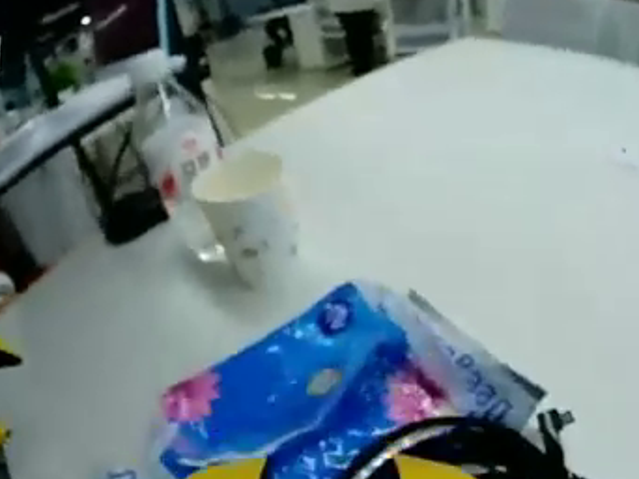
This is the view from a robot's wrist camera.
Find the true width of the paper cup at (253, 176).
2.1 inches
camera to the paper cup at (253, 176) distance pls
10.4 inches
